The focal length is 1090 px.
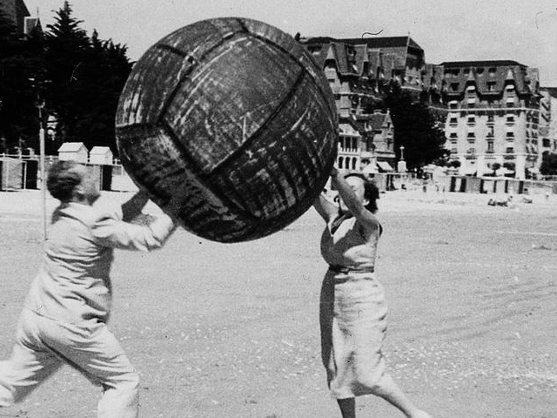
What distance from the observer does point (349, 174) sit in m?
6.90

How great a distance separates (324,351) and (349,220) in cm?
83

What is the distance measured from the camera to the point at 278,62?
19.2 ft

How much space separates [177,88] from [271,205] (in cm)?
77

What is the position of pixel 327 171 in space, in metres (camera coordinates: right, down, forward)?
(0.27, -0.20, 5.94)

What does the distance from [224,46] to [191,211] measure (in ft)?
2.92

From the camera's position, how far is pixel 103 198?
118 feet

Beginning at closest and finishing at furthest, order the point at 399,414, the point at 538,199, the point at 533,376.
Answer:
the point at 399,414 → the point at 533,376 → the point at 538,199

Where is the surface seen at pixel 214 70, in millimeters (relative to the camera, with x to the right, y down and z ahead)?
(-332, -713, 5669)

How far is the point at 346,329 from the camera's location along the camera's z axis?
6.45 meters

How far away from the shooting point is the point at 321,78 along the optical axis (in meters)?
6.05

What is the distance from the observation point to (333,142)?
602 cm

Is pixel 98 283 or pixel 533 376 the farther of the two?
pixel 533 376

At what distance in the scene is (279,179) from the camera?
5.66 m

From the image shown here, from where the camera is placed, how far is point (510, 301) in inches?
560

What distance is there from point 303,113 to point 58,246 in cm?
147

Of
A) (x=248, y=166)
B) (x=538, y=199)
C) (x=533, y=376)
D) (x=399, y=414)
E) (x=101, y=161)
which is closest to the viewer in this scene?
(x=248, y=166)

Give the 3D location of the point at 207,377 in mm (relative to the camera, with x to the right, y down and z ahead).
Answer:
(-580, 1378, 8863)

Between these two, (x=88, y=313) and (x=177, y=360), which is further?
(x=177, y=360)

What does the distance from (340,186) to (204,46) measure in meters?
1.25

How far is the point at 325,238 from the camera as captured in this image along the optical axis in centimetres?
664

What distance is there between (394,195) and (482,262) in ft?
137

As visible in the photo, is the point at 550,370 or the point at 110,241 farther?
the point at 550,370
